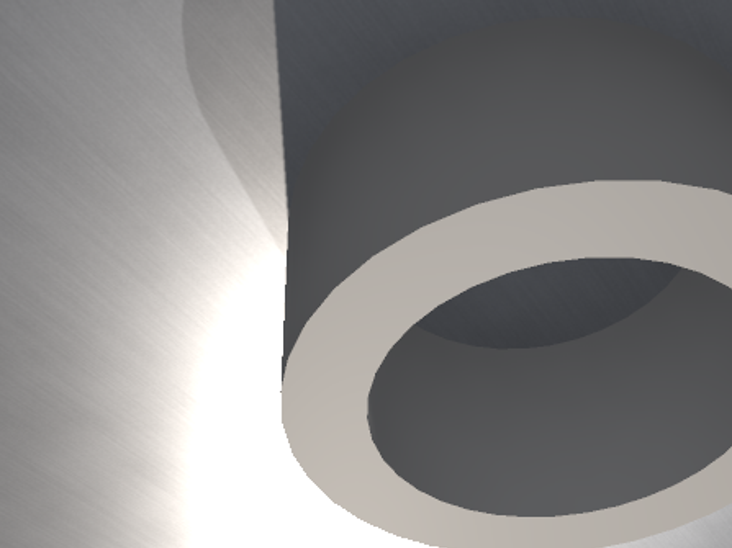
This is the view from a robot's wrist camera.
Along the viewing direction, how far away is point (670, 499)? Reply in plain English. -> The picture puts point (670, 499) at a depth of 20.7 centimeters.
Tell me which of point (465, 182) and point (46, 478) sits nearer to the lens. Reply in plain English. -> Of point (465, 182) and point (46, 478), the lower depth value goes to point (465, 182).
Is point (269, 4) more remote from the camera than point (385, 517)? (yes/no) -> no
